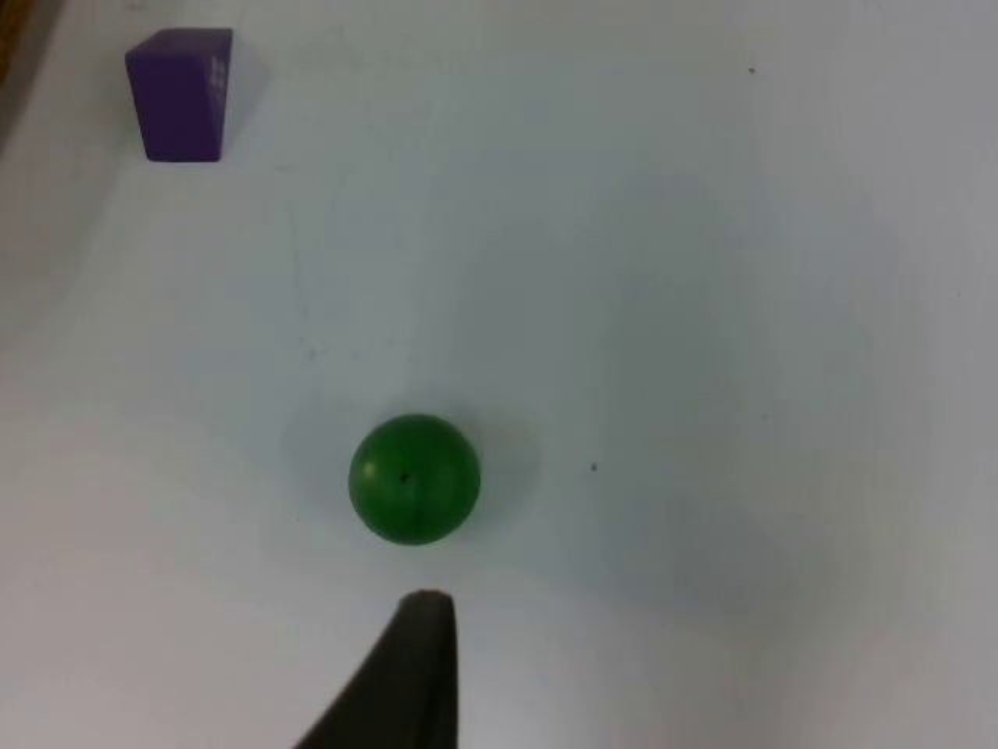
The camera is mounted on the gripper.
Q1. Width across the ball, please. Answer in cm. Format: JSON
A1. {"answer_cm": 4.5}

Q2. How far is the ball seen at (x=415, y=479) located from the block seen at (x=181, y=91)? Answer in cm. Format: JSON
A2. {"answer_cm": 17.7}

